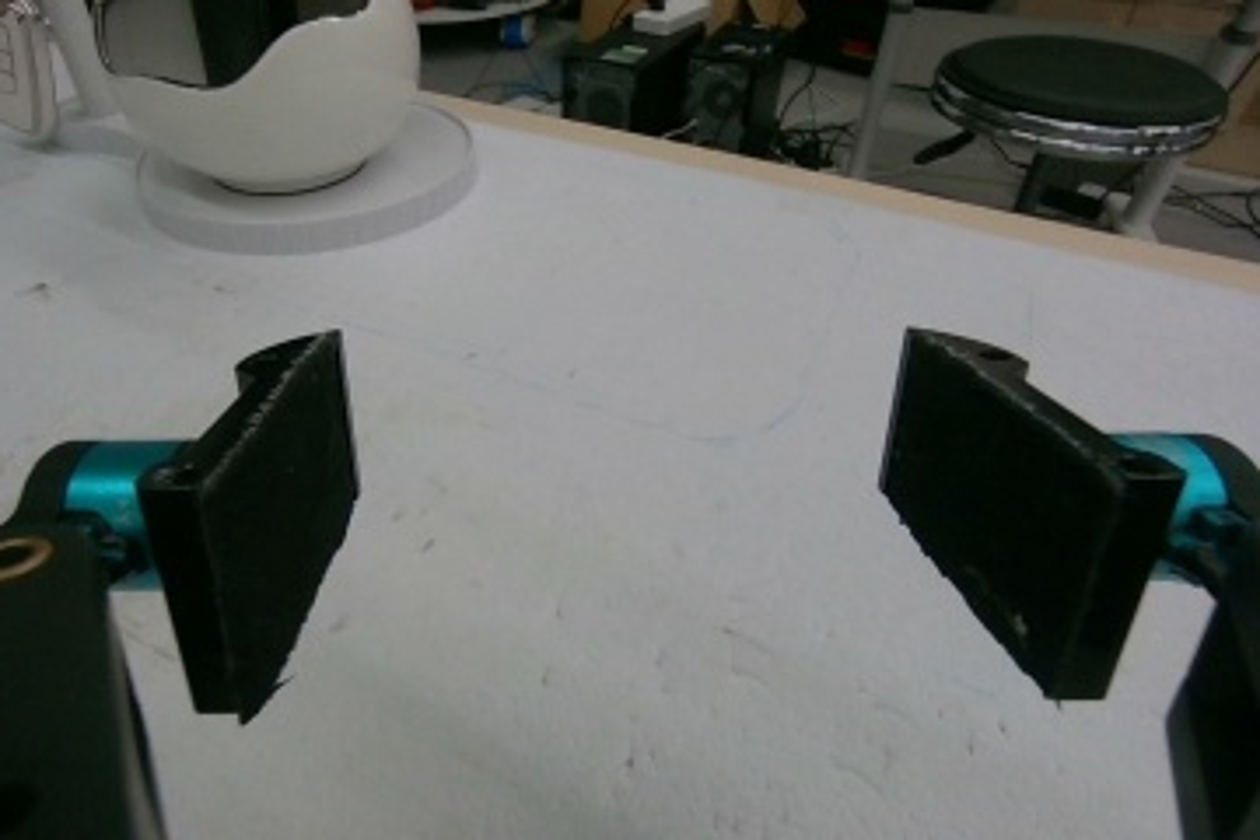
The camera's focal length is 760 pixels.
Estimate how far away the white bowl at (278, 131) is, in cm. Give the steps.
Physical size ~ 11.9 cm
Edges: (153, 148), (419, 72)
Apparent size = sqrt((419 - 153)**2 + (148 - 72)**2) = 277 px
Depth = focal length * physical size / apparent size = 760 * 11.9 / 277 = 32.6 cm
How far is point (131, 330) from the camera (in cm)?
29.1
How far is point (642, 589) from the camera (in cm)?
20.3
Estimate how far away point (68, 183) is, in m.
0.387
